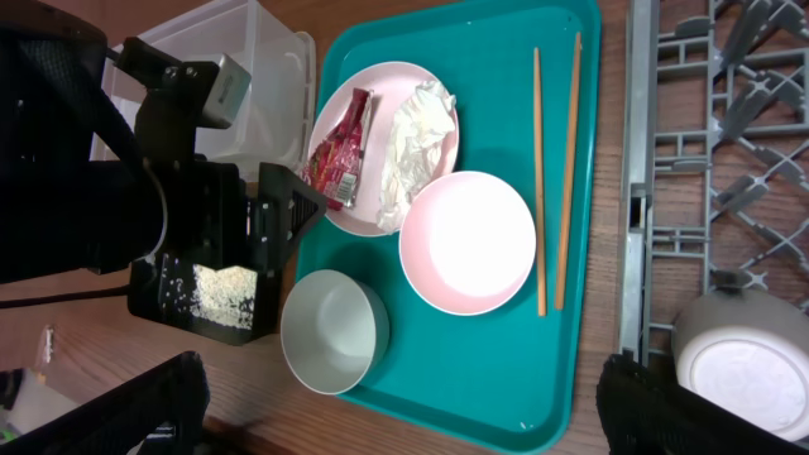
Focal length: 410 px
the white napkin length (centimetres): 14.8
